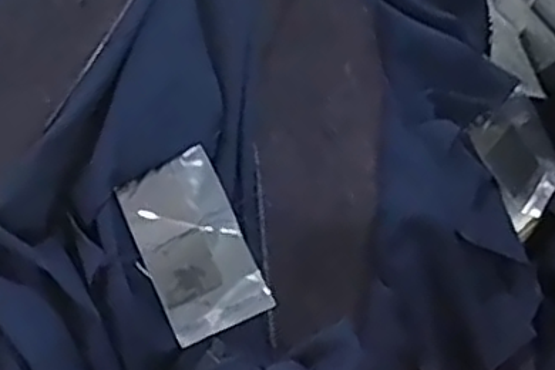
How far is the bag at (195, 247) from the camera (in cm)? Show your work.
Opposite edges: (154, 169), (227, 329)
Physical size: about 9.0 cm
Apparent size = sqrt((227 - 154)^2 + (329 - 169)^2) = 176 px
Focal length: about 820 px
Distance = focal length * physical size / apparent size = 820 * 9.0 / 176 = 41.9 cm
